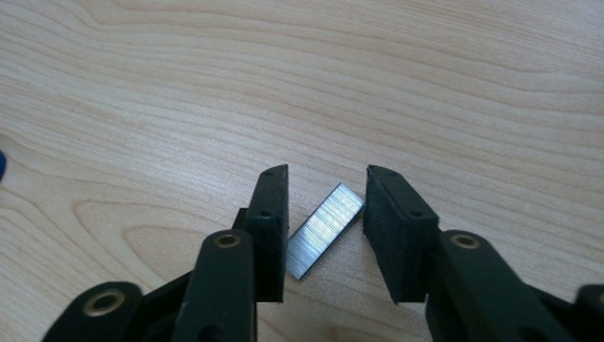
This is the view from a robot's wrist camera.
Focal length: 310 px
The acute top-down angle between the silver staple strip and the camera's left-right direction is 46°.
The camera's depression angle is 67°.
